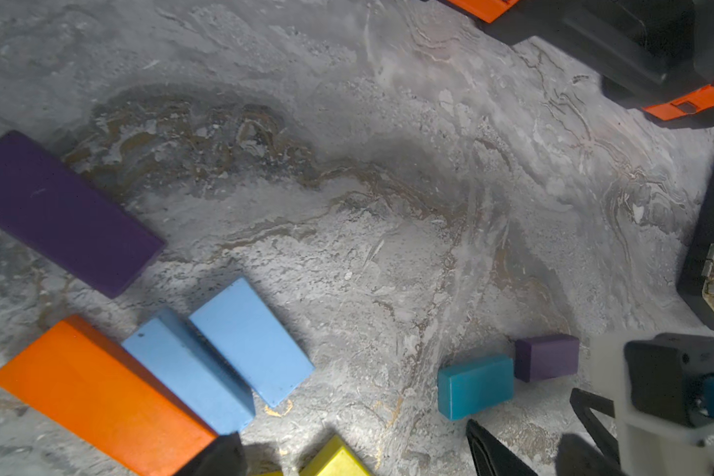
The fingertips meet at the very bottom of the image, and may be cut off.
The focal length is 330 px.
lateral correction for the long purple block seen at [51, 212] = left
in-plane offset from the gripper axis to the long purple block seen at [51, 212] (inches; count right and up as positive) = [-5.2, 1.9]
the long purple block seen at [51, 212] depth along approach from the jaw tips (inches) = 2.3
